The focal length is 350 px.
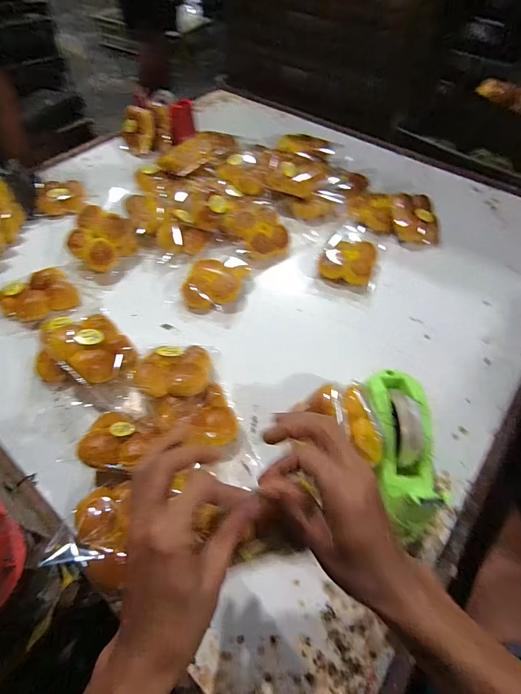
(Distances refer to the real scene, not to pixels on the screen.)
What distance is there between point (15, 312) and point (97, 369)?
23.2cm

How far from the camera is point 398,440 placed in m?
0.438

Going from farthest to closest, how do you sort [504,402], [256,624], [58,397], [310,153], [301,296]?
[310,153] > [301,296] > [504,402] > [58,397] > [256,624]

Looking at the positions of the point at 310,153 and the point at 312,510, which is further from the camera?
the point at 310,153

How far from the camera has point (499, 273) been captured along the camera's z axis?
789 mm

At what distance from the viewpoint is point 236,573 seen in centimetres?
42.2

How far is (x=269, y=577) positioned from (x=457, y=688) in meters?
0.236

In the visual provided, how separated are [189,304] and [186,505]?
474 millimetres

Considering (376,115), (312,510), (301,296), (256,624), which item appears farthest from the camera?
(376,115)

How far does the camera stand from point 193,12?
1.323 meters

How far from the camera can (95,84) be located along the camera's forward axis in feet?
6.593

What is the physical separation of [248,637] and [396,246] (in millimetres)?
752

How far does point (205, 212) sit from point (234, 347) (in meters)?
0.315

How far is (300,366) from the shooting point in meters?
0.642

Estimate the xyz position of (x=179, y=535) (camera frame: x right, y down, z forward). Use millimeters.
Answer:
(-51, 117, 211)

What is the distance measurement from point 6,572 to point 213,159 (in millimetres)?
910

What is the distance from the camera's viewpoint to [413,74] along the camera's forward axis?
1.199 m

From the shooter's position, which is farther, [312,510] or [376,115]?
[376,115]

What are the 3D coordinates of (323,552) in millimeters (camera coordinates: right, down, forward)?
(42, 141, 242)

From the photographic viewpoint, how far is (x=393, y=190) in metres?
0.899

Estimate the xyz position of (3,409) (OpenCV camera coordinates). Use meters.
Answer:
(-0.401, 0.098, 0.516)

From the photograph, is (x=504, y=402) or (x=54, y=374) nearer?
(x=54, y=374)

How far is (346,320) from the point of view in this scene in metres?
0.685
